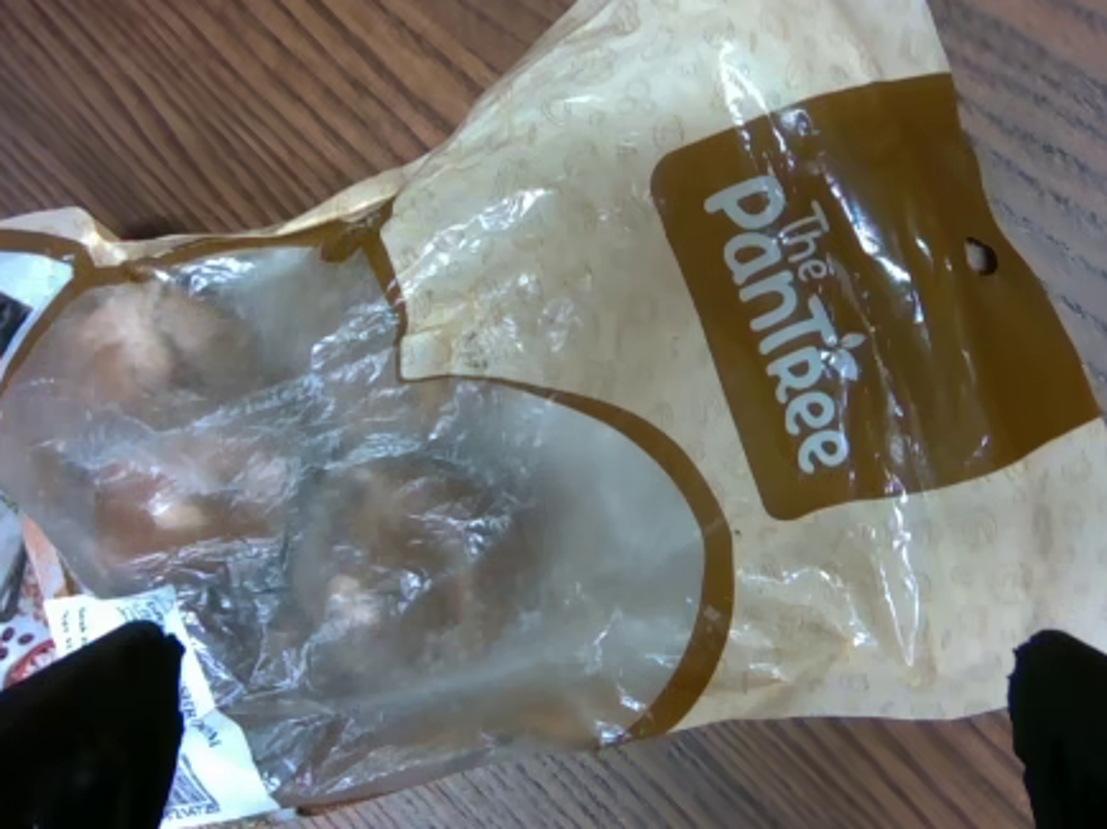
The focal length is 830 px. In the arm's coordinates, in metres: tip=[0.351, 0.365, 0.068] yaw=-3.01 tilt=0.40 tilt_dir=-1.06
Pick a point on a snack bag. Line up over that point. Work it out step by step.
Snack bag: pixel (582, 450)
Spot straight below the gripper: (664, 548)
Offset right in the picture ≈ -0.014 m
Offset up in the picture ≈ 0.018 m
Picture right, in the arm's axes = (cos(yaw), sin(yaw)) = (cos(-3.01), sin(-3.01)) = (-0.991, -0.131)
Picture up, in the arm's axes = (-sin(yaw), cos(yaw)) = (0.131, -0.991)
Move = offset right × picture right + offset up × picture up = -0.014 × (-0.991, -0.131) + 0.018 × (0.131, -0.991) = (0.016, -0.016) m
New position = tip + move = (0.351, 0.365) + (0.016, -0.016) = (0.367, 0.349) m
Distance to move = √(0.016² + (-0.016)²) = 0.023 m
Lined up already (within 0.02 m)? 0.023 ≥ 0.02, so no
